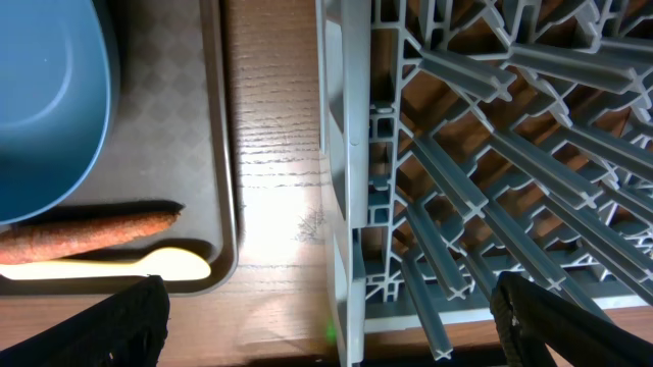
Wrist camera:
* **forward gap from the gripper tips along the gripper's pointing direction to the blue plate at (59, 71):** 12.7 cm
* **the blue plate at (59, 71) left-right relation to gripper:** left
